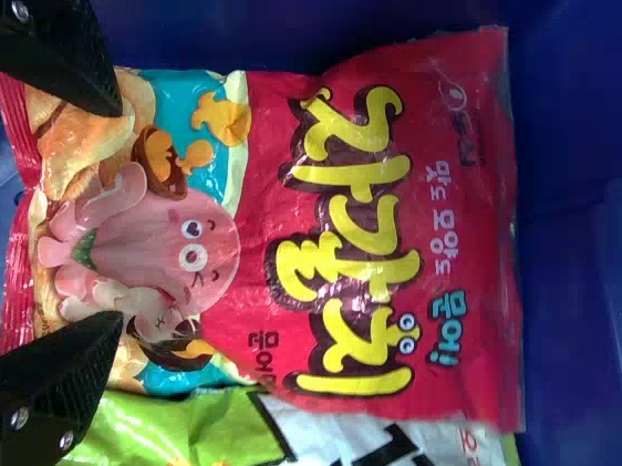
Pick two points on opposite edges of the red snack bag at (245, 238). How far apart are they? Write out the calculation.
True span ~ 22.8 cm
Edges: (9, 246), (513, 230)
Span in the image = sqrt((513 - 9)**2 + (246 - 230)**2) = 504 px
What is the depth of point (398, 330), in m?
0.17
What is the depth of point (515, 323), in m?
0.19
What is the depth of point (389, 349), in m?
0.17
